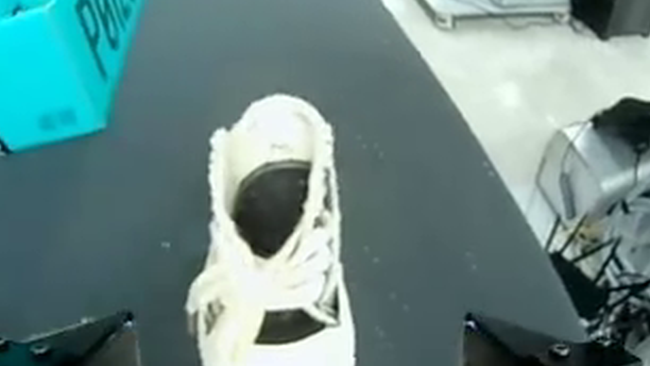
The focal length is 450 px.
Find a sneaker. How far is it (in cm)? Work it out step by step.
Location: (275, 284)
Edge pixels: (198, 275), (340, 260)
Apparent span = √((340 − 198)² + (275 − 260)²) = 143 px
Actual span ≈ 8.1 cm
Depth = focal length × actual span / apparent span = 450 × 8.1 / 143 = 25.5 cm
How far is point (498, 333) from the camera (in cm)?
8.8
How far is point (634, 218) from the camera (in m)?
0.807
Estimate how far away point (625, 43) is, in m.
1.775
